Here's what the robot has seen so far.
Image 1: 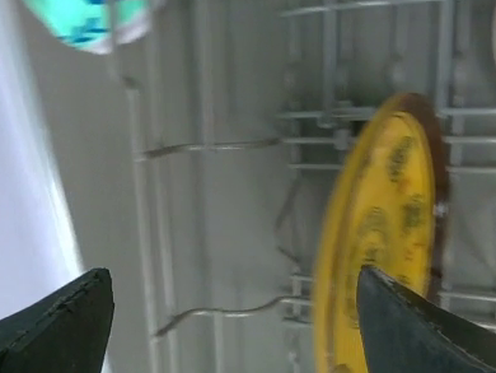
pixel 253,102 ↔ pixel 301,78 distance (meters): 0.034
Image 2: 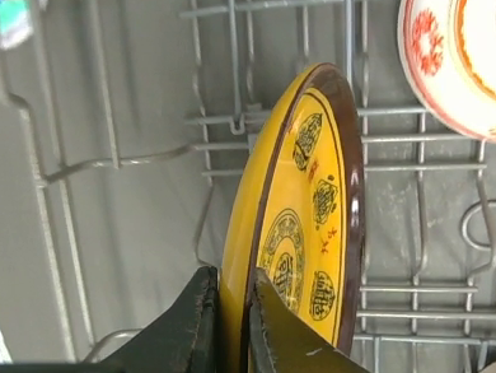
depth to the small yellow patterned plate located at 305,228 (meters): 0.208
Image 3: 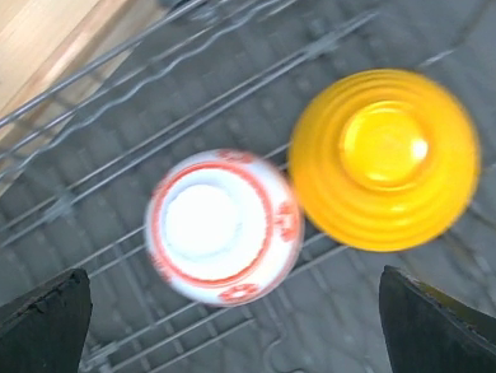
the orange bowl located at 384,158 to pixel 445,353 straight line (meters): 0.216
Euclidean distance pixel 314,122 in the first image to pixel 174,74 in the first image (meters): 0.099
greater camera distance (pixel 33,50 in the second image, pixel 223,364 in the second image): pixel 33,50 in the second image
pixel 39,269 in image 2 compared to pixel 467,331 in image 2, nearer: pixel 467,331 in image 2
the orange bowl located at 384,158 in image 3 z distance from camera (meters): 0.306
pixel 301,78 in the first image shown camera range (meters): 0.294
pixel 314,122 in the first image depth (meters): 0.294
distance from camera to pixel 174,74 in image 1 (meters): 0.327
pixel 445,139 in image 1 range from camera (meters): 0.267
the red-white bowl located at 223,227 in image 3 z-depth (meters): 0.302
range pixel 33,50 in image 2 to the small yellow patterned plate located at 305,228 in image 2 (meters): 0.200
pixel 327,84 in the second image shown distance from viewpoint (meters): 0.182
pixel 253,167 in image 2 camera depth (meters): 0.128
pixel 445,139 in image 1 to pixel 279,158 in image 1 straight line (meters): 0.095
